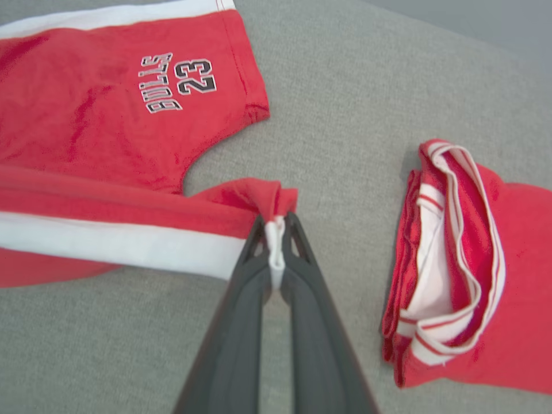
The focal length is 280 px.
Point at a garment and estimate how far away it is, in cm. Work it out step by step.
Pixel: (506, 317)
Edges: (496, 385), (522, 184)
Apparent span = sqrt((522 - 496)^2 + (385 - 184)^2) = 203 px
Actual span ≈ 15.4 cm
Depth = focal length * actual span / apparent span = 280 * 15.4 / 203 = 21.2 cm
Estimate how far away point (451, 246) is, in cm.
20.3
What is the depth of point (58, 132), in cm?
21.2
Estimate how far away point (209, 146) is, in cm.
22.4
